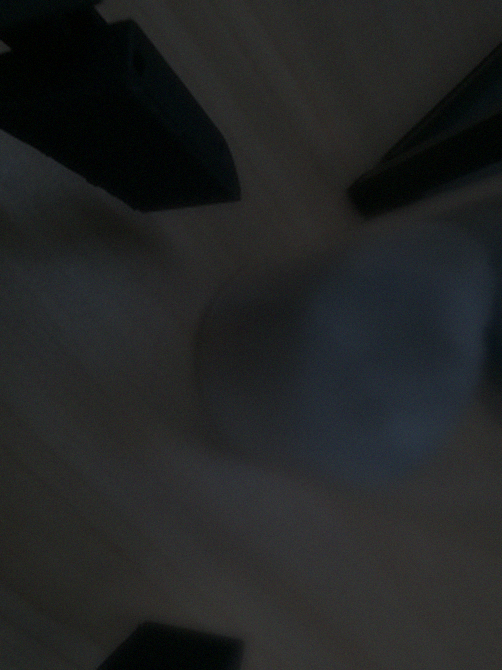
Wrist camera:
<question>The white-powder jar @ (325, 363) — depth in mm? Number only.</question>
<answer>94</answer>
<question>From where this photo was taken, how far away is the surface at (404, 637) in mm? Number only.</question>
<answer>180</answer>
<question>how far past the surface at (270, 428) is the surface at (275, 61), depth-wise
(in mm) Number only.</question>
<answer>50</answer>
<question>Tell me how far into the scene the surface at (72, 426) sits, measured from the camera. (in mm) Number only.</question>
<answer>121</answer>
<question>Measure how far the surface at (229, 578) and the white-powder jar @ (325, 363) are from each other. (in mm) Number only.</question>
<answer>90</answer>
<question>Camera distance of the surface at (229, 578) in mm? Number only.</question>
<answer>142</answer>
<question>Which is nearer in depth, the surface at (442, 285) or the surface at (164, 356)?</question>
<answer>surface at (442, 285)</answer>
